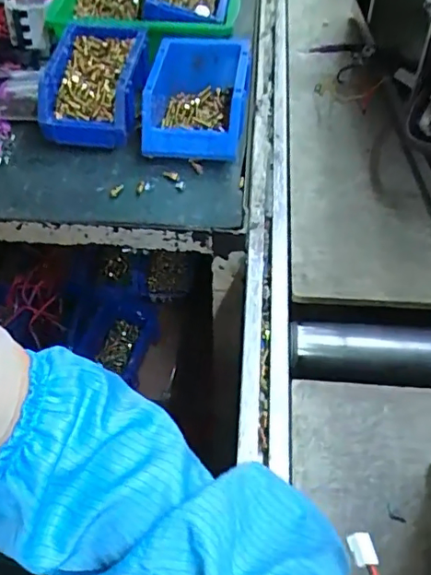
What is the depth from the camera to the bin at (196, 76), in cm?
62.6
